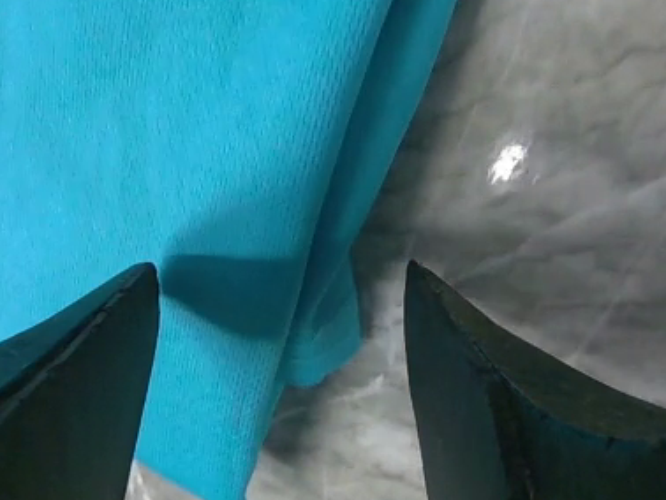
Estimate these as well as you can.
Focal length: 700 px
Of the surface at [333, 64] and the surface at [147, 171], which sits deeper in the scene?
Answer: surface at [147, 171]
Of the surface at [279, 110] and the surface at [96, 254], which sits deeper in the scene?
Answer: surface at [96, 254]
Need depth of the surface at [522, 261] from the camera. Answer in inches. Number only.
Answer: 5.7
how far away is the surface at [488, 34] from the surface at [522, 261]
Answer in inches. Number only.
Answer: 1.8
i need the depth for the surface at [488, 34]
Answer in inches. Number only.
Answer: 5.1
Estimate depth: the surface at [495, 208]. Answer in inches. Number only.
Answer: 5.7
